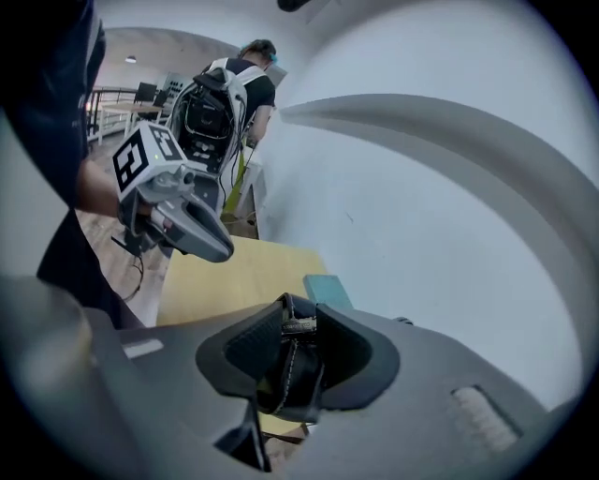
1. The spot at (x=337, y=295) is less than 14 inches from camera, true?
No.
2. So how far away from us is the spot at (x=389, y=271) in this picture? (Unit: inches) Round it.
16 inches.
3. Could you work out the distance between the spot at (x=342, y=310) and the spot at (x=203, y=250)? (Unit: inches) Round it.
6 inches.
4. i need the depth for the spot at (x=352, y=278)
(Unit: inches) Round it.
21 inches.
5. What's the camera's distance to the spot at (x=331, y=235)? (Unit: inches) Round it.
27 inches.
